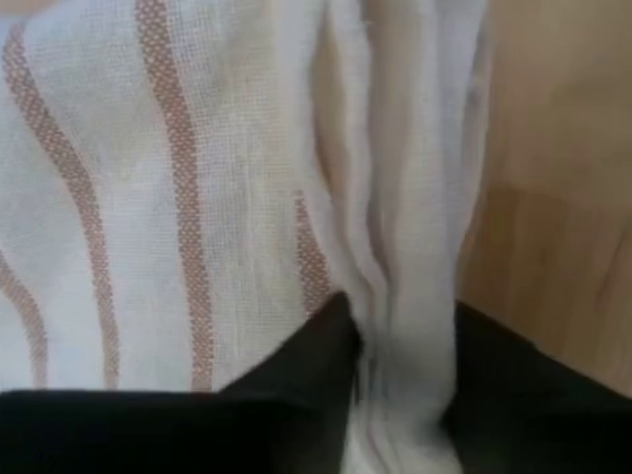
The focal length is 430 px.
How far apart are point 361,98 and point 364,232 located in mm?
30

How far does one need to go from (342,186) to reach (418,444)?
6.1 cm

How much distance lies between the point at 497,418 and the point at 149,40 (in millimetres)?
111

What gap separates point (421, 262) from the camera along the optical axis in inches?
3.46

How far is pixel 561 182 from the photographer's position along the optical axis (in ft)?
0.28

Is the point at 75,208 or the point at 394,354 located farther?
the point at 75,208

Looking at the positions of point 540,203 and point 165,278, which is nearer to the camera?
point 540,203

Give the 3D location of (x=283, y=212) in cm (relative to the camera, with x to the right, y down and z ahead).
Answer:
(-0.8, -0.6, 10.9)

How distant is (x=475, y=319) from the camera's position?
8.4 centimetres

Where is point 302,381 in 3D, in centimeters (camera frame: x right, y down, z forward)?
(-0.2, 2.1, 6.2)

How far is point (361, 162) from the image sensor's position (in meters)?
0.10

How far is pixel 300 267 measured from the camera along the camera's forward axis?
0.11 m

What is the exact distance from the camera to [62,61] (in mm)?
114

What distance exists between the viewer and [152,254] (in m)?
0.12

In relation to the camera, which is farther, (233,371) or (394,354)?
(233,371)

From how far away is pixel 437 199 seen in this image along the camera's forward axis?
0.09 metres

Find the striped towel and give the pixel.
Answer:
(154, 171)

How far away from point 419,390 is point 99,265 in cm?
10.0
